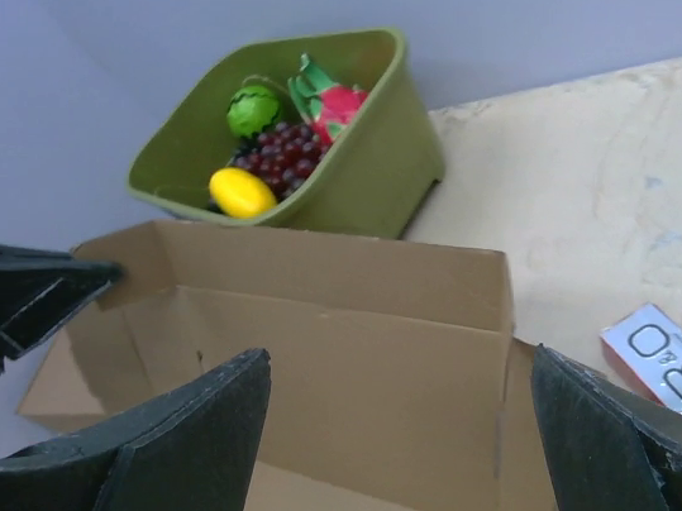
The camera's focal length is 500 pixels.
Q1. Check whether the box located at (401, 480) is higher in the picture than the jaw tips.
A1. No.

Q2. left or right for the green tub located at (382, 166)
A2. Confirmed: left.

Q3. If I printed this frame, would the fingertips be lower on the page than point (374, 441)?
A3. No.

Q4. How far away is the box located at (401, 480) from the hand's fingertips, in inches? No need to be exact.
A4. The box located at (401, 480) is 11 inches away.

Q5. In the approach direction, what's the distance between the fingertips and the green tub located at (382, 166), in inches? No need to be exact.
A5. 14 inches or so.

